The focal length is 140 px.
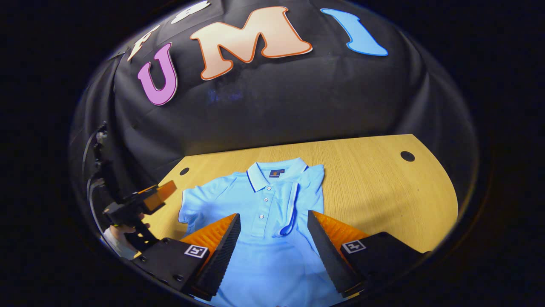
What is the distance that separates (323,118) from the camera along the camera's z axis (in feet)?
1.280

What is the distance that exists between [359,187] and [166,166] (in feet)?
2.752

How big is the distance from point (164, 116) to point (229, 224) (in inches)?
21.20

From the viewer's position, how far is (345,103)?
13.53 inches

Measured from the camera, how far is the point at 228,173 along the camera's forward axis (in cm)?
41.6

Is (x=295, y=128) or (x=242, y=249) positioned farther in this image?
(x=295, y=128)

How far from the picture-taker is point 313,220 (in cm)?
12.4

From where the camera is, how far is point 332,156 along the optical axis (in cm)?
37.0

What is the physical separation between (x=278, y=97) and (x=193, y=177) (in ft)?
1.418

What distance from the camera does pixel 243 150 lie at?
51.4cm

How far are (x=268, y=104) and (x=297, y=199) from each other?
31.0cm

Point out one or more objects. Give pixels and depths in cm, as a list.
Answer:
- shirt [264, 212]: 26.1 cm

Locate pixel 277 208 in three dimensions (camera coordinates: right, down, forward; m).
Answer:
(0.010, 0.120, 0.260)

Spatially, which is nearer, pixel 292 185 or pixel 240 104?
pixel 292 185

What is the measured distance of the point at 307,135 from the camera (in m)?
0.442

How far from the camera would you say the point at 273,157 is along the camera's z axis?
43.6 cm

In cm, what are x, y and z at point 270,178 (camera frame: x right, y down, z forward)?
(-0.6, 6.4, 34.7)

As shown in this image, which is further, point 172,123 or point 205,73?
point 172,123
